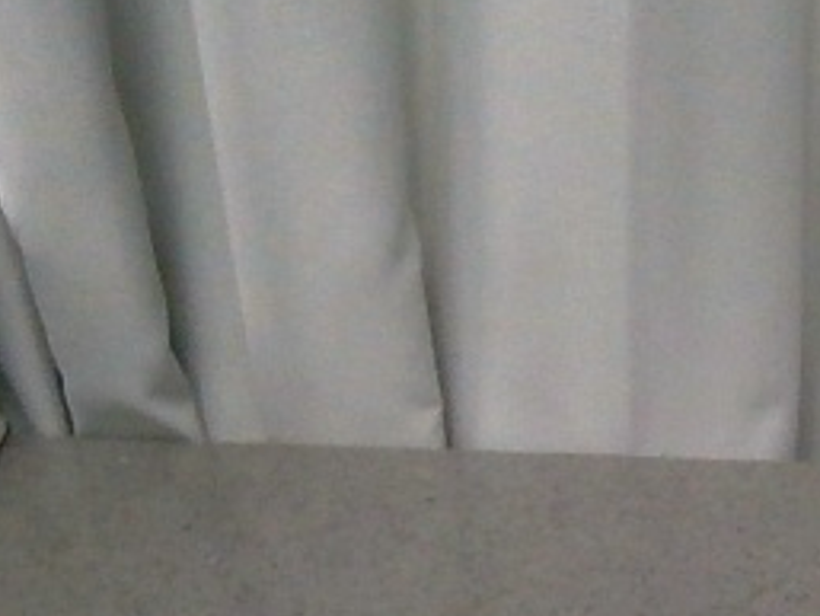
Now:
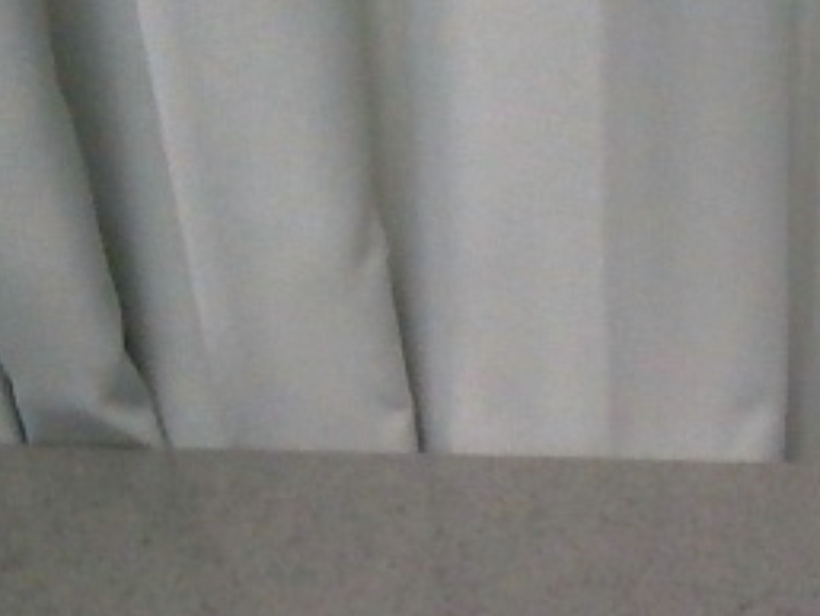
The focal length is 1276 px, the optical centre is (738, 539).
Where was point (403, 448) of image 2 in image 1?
[432, 444]
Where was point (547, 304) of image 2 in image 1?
[572, 307]
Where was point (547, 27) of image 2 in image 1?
[577, 44]
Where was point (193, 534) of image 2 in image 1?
[232, 521]
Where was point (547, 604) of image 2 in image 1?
[569, 588]
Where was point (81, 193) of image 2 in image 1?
[134, 196]
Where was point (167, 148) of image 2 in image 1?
[217, 155]
